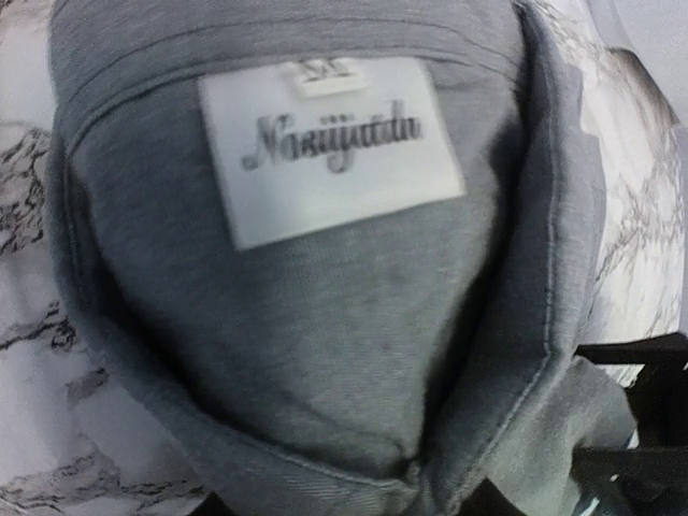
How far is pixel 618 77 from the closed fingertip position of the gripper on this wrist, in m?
0.314

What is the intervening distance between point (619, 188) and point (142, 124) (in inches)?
10.83

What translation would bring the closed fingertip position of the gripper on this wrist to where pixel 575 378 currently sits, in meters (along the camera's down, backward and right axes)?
(-0.004, -0.038, 0.096)

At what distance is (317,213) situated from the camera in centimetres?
6.1

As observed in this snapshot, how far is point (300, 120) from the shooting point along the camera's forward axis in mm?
59

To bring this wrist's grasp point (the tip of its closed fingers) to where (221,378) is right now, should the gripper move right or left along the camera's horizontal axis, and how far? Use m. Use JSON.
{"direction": "left", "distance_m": 0.024}

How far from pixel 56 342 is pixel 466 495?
0.325ft

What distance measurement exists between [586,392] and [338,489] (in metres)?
0.123

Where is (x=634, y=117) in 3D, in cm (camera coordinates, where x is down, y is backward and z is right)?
(-12.5, -22.6, 24.2)

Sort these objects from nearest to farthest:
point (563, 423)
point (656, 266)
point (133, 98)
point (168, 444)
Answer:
1. point (133, 98)
2. point (168, 444)
3. point (563, 423)
4. point (656, 266)

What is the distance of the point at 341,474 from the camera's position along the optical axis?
0.062 m

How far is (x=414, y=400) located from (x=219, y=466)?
4.1 centimetres

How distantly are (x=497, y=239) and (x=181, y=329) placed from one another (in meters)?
0.069

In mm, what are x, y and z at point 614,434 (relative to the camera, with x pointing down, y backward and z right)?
(80, -127, 124)

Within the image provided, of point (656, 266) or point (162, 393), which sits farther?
point (656, 266)

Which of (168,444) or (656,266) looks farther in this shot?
(656,266)

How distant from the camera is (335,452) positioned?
0.205ft

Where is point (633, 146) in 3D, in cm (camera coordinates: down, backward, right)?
(-9.7, -22.3, 23.1)

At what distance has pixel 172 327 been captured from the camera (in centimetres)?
6.0

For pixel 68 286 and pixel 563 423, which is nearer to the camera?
pixel 68 286

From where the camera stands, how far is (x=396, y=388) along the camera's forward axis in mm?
67

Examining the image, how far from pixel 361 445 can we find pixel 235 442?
0.078 feet

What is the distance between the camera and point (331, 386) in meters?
0.062

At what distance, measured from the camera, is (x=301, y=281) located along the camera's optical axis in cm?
6.0

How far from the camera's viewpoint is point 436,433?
0.073 m

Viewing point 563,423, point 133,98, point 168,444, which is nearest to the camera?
point 133,98

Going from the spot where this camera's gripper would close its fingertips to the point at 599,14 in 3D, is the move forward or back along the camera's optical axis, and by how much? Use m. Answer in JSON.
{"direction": "forward", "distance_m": 0.087}
